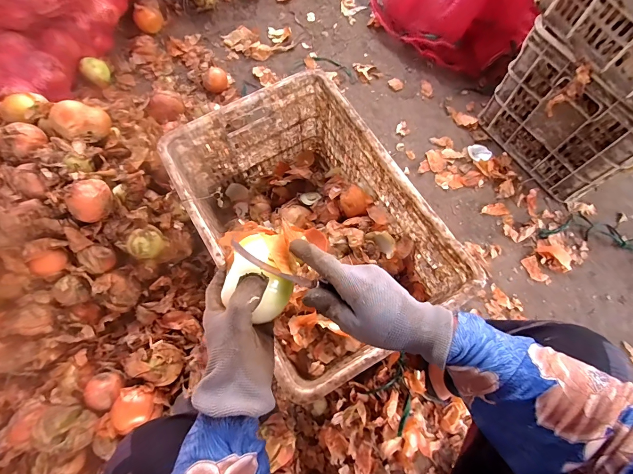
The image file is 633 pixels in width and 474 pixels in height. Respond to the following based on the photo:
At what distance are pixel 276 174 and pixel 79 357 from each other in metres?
0.584

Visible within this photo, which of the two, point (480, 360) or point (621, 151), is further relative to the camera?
point (621, 151)

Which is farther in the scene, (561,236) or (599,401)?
(561,236)

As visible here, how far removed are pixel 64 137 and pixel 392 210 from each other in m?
0.675

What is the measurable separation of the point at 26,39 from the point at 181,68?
362mm

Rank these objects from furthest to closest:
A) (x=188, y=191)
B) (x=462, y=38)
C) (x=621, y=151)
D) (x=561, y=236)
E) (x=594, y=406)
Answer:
(x=462, y=38) > (x=561, y=236) > (x=621, y=151) > (x=188, y=191) > (x=594, y=406)

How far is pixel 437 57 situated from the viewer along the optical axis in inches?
39.42

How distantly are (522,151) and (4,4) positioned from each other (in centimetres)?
130.7

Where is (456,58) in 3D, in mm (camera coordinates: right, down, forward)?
(423, -538, 979)

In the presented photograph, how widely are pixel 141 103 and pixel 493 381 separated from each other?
983 millimetres

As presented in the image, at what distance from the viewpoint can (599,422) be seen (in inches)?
9.71

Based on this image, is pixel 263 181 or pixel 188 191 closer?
pixel 188 191

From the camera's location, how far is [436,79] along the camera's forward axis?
38.16 inches

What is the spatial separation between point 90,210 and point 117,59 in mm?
634

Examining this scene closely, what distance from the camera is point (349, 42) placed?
103.9 centimetres

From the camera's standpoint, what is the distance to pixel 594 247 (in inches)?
31.23

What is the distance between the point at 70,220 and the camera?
65.6cm

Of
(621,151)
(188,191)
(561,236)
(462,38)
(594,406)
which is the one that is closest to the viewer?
(594,406)

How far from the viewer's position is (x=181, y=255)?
2.447ft

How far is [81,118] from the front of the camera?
0.668m

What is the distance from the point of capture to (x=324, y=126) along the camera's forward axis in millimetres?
771

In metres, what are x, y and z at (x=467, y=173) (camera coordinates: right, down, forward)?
(0.405, -0.169, 0.869)

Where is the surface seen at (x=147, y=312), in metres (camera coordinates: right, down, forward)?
(-0.362, 0.163, 0.710)
